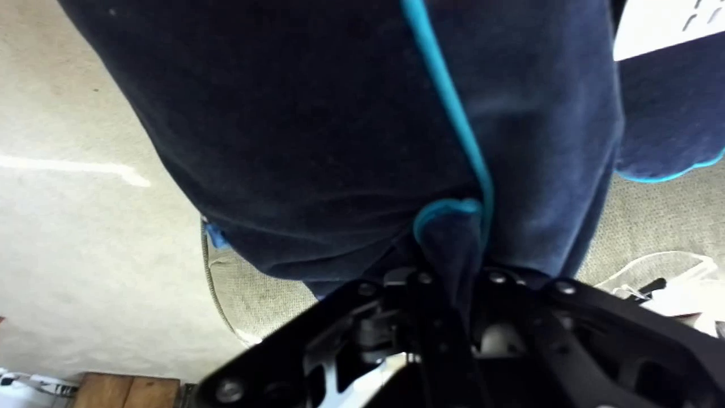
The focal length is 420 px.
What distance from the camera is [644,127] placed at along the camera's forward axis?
0.23 meters

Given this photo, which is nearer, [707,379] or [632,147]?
[707,379]

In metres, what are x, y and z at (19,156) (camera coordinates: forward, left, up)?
(1.209, 1.004, 0.148)

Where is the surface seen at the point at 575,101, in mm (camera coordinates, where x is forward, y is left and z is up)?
(128, -65, 32)

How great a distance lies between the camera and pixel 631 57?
0.20 m

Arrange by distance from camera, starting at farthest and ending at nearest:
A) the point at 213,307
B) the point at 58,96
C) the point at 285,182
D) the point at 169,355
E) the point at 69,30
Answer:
the point at 169,355, the point at 213,307, the point at 58,96, the point at 69,30, the point at 285,182

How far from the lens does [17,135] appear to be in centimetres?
115.1

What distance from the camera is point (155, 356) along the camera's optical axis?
2.38m

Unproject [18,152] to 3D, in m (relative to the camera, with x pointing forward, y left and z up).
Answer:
(1.197, 0.997, 0.158)

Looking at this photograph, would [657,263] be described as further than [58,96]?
No

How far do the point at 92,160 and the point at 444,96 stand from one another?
1.39 metres

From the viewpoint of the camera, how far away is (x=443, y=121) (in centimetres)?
13.2

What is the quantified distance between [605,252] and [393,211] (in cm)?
32.0

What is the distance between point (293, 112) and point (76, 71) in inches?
44.88

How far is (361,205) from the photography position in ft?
0.50

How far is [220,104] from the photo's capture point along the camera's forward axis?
0.14 m

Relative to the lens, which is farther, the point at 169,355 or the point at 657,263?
the point at 169,355

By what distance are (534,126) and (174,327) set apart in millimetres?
2292

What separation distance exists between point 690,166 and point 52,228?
1.79 m

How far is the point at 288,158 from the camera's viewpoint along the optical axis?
0.15 meters

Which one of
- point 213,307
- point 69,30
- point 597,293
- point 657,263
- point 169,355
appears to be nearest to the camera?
point 597,293

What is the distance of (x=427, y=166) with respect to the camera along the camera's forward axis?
141mm
